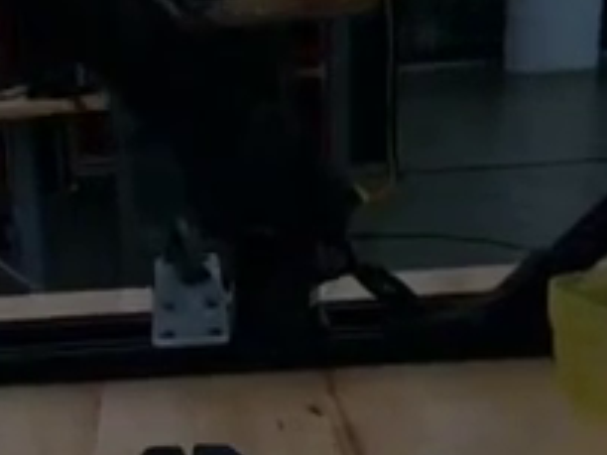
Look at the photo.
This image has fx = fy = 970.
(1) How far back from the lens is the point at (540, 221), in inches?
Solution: 138.0 inches.
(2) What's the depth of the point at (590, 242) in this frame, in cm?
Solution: 62.5 centimeters.
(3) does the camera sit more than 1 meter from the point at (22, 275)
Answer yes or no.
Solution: Yes.
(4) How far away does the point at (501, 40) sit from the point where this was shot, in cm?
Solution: 542.0 centimeters.
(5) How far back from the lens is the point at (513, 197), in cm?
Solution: 375.5 centimeters.
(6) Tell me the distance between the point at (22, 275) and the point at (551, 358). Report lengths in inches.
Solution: 101.6 inches.
